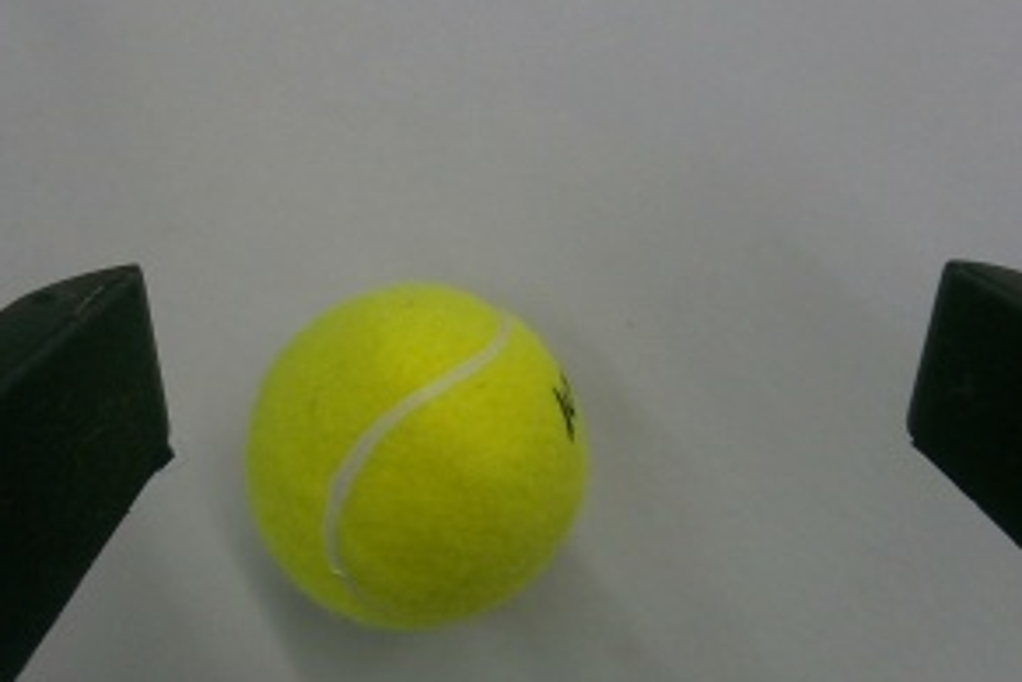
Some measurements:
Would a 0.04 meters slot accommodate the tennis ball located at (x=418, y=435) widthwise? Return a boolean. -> False
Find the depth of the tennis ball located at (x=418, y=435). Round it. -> That's 0.12 meters.
